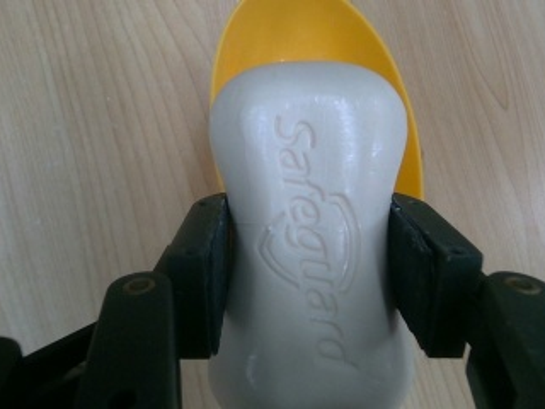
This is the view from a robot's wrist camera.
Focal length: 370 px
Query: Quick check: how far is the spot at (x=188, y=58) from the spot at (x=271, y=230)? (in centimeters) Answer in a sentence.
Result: From the spot at (x=188, y=58) to the spot at (x=271, y=230) it is 13.3 centimetres.
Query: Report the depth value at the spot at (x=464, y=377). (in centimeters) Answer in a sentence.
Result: As far as I can tell, the spot at (x=464, y=377) is 18.8 centimetres from the camera.
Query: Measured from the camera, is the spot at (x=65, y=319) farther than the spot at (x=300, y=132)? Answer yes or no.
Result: Yes
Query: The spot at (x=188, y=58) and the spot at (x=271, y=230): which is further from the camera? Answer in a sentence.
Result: Seen from the camera, of the spot at (x=188, y=58) and the spot at (x=271, y=230) the further one is the spot at (x=188, y=58).
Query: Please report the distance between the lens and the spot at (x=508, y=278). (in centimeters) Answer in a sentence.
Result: The distance from the camera to the spot at (x=508, y=278) is 6.9 centimetres.
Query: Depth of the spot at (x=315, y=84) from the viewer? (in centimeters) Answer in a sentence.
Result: The depth at the spot at (x=315, y=84) is 8.3 centimetres.
